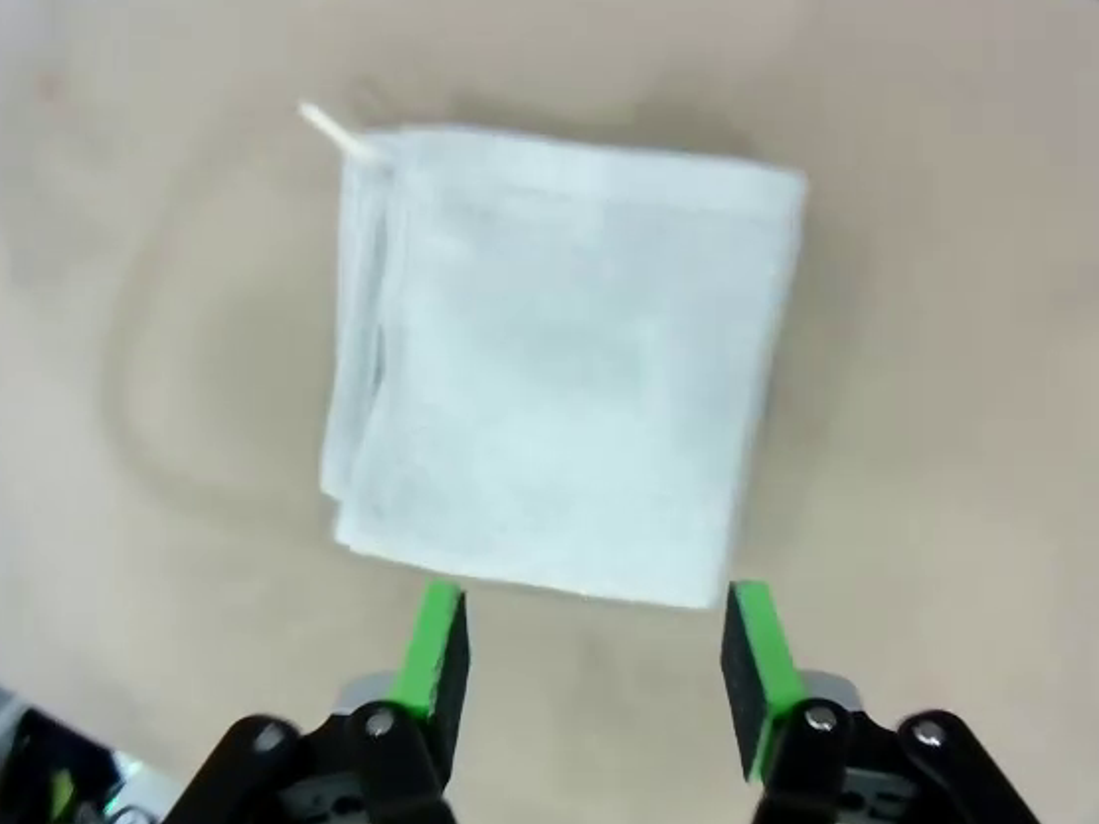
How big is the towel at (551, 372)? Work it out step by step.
Actual size: about 18.1 cm
Opposite edges: (527, 584), (578, 144)
Size in pixels = sqrt((578 - 527)^2 + (584 - 144)^2) = 443 px
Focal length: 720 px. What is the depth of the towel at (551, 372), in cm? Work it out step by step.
Distance = focal length * actual size / size in pixels = 720 * 18.1 / 443 = 29.4 cm
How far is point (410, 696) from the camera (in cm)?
11.0
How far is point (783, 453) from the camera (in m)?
0.29
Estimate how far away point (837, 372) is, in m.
0.28
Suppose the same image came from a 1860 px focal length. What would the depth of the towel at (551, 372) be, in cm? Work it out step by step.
Distance = focal length * actual size / size in pixels = 1860 * 18.1 / 443 = 76.0 cm
